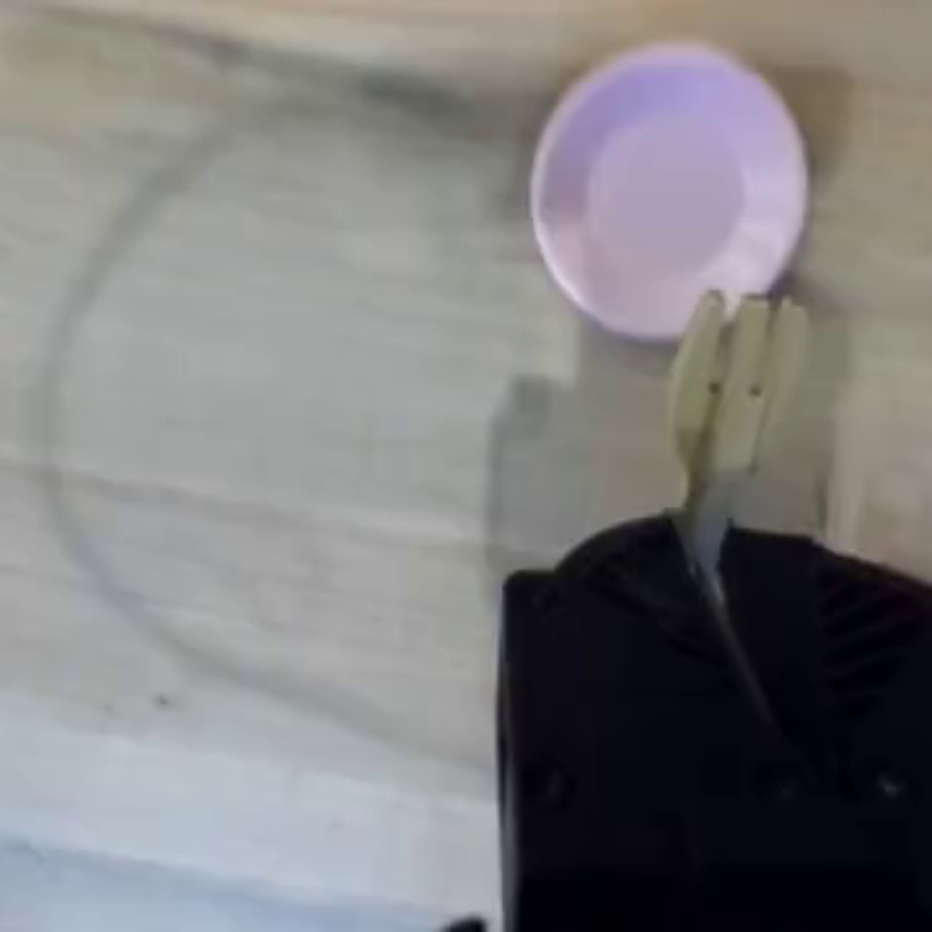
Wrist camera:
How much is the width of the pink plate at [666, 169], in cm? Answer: 8 centimeters
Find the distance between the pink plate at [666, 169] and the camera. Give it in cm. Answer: 28 centimeters
